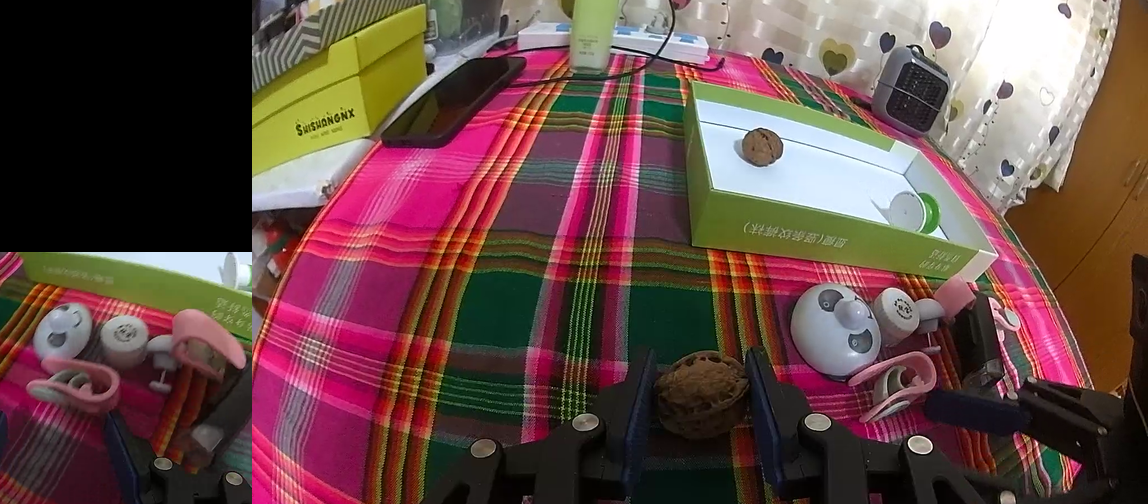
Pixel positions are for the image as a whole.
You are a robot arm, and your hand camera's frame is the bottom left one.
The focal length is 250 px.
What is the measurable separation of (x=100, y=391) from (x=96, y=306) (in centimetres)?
7.3

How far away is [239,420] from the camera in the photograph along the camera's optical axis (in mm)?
105

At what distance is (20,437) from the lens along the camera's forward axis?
126 millimetres

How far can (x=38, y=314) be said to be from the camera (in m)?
0.174

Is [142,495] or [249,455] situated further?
[249,455]

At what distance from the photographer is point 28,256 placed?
167 mm

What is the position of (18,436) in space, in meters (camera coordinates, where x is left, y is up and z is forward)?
(0.058, -0.034, 0.127)

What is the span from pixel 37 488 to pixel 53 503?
0.040ft

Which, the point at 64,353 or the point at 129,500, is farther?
the point at 64,353

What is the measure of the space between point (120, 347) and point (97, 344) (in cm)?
2.8

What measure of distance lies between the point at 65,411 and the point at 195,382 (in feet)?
0.251

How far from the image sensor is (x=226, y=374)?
0.132 metres

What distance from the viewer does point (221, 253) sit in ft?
0.690

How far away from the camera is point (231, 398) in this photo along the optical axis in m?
0.112

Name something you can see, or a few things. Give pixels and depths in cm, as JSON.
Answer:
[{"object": "dark bar", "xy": [237, 398], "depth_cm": 11.2}, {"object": "pink clip", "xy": [75, 386], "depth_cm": 12.8}]

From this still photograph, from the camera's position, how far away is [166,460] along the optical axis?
8.7cm

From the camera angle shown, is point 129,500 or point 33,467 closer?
point 129,500

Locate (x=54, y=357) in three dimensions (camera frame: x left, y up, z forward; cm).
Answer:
(4.1, 1.2, 13.8)
